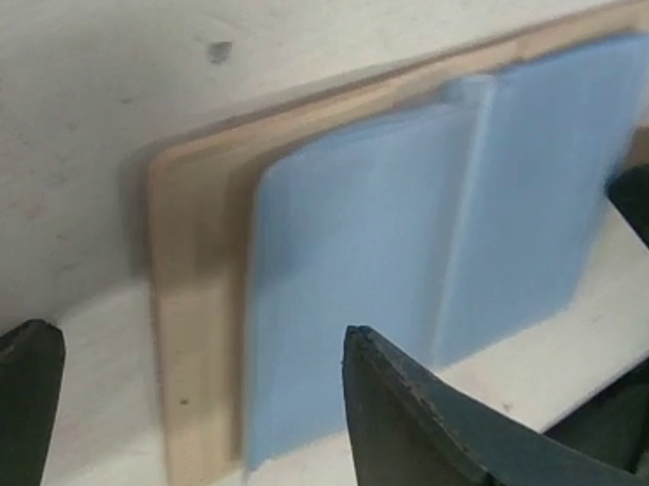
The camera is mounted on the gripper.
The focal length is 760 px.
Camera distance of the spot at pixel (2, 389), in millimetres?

It's roughly 110 mm from the lens.

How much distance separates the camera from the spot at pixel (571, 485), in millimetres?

The spot at pixel (571, 485) sits about 76 mm away.

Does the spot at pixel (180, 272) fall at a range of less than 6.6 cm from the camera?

no

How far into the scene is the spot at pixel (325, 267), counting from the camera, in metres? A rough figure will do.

0.18 m, roughly.

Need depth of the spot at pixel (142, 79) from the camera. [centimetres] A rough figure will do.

13 cm from the camera.

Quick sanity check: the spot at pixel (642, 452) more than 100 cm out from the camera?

no

